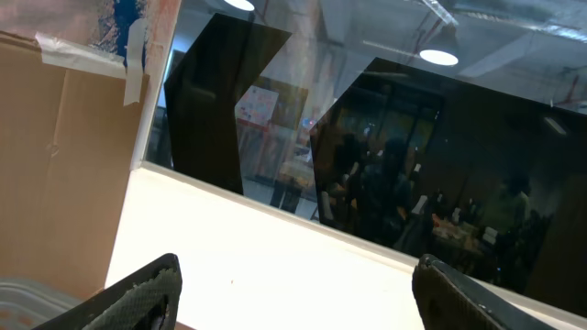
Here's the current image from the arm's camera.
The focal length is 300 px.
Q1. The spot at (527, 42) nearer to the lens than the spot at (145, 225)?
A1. yes

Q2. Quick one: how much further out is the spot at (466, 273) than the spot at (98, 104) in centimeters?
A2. 9.3

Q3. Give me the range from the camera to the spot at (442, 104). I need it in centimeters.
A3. 67.5

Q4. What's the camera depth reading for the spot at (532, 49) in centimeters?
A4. 63.5

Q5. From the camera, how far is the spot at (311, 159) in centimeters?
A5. 73.3

